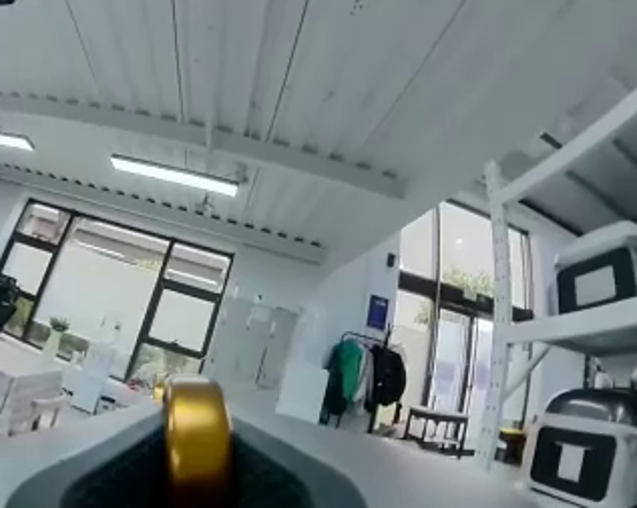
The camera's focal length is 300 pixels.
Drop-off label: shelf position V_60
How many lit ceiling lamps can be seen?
Two lit ceiling lamps are visible.
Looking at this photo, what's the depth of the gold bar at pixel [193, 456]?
The camera is separated from the gold bar at pixel [193, 456] by 0.07 m.
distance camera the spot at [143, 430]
Seen from the camera, the spot at [143, 430] lies at a depth of 0.07 m.
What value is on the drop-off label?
V_60
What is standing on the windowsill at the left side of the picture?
A potted plant
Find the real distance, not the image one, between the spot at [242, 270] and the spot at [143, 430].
The distance separating the spot at [242, 270] and the spot at [143, 430] is roughly 3.66 m.
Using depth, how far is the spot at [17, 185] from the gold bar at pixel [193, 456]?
In the real scene, the spot at [17, 185] and the gold bar at pixel [193, 456] are separated by 5.19 m, point to point.
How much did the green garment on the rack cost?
Can't tell from the photo
